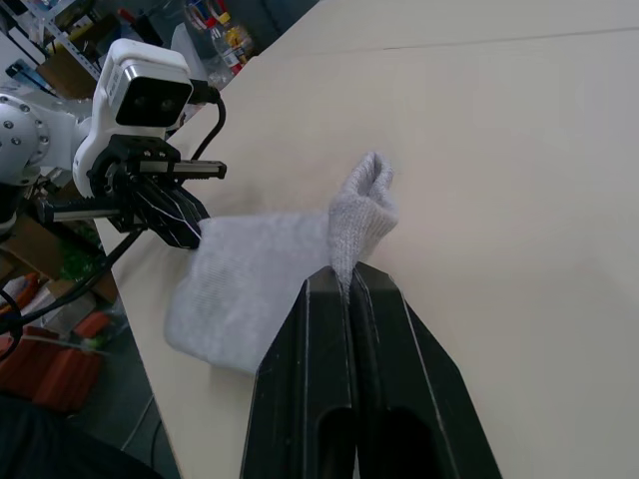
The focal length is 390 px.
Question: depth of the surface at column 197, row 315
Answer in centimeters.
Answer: approximately 18.2 cm

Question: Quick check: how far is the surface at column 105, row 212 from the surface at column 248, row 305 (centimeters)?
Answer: approximately 16.9 cm

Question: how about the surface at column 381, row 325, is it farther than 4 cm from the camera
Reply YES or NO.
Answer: YES

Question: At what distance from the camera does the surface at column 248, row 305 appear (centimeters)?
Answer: approximately 16.4 cm

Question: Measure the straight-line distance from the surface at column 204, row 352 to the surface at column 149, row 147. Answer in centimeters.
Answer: approximately 16.3 cm

